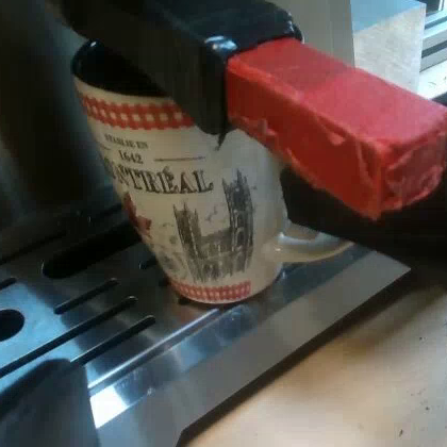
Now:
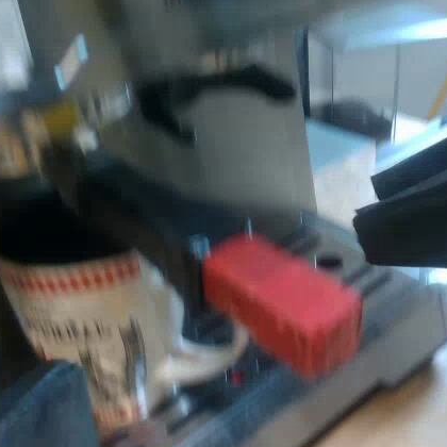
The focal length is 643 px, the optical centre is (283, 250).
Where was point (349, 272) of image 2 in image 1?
hidden
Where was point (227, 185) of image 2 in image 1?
hidden
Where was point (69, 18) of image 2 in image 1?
out of view
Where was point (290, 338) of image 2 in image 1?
[347, 162]
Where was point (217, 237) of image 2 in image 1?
[247, 35]
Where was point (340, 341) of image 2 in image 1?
[417, 168]
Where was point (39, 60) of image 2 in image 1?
out of view
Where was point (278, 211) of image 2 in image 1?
hidden
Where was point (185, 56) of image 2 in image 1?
out of view
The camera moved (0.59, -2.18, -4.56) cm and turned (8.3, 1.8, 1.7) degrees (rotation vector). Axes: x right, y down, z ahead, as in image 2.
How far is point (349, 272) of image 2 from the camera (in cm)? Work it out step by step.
In image 1: hidden, so can't triangulate
Estimated depth ≈ 41.0 cm
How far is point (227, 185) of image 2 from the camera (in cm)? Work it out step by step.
In image 1: hidden, so can't triangulate
Estimated depth ≈ 41.1 cm
